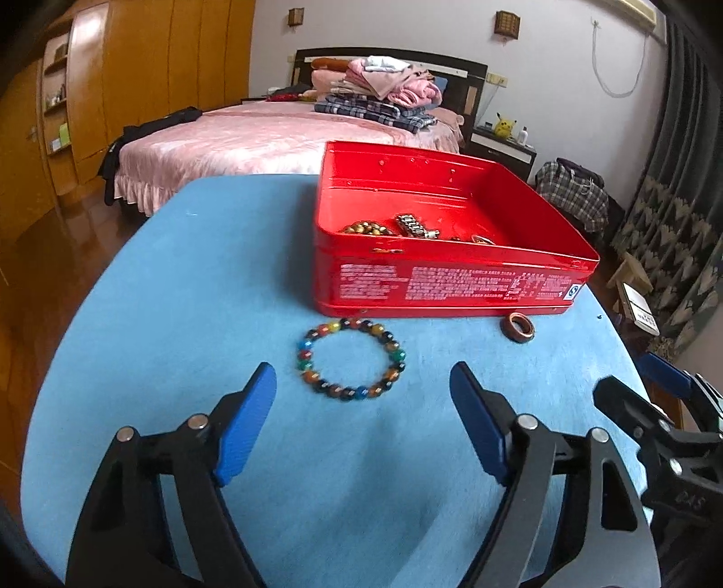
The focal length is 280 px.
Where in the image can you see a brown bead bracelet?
[366, 228]

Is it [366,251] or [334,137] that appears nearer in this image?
[366,251]

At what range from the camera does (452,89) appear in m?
1.684

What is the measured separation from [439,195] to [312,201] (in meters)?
0.177

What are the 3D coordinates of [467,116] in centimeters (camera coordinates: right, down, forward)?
(83.2, -144.1, 177.2)

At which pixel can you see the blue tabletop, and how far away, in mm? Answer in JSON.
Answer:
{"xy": [189, 280], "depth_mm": 204}

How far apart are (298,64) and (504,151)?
229.3 cm

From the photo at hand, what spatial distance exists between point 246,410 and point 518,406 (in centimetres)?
16.3

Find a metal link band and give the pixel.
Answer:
(414,225)

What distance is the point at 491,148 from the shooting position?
62.17 inches

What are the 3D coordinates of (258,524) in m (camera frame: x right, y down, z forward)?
(-0.051, 0.109, 0.093)

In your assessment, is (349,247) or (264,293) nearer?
(349,247)

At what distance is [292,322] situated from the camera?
187mm

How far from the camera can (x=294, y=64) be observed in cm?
212.7

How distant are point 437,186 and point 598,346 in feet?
0.949

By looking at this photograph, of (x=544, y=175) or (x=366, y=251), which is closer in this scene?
(x=366, y=251)

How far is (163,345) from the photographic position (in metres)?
0.156

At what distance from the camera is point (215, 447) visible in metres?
0.060

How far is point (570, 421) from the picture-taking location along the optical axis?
14.4cm

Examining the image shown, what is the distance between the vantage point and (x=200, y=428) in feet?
0.206
